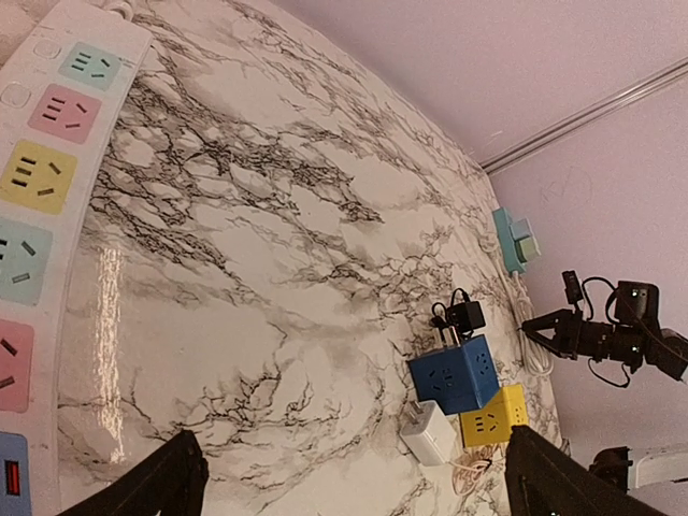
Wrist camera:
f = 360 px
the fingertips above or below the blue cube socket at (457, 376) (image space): Below
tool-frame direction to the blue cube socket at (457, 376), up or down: Down
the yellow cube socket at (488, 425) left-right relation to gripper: Right
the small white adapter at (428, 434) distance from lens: 26.4 centimetres
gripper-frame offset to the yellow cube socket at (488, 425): Right by 14.0 centimetres / down by 20.1 centimetres / forward by 17.1 centimetres
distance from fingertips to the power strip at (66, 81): 22.3 centimetres
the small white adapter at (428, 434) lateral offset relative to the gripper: Right by 6.0 centimetres
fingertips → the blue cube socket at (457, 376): 22.3 centimetres
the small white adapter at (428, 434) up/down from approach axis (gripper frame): Down by 14.6 centimetres
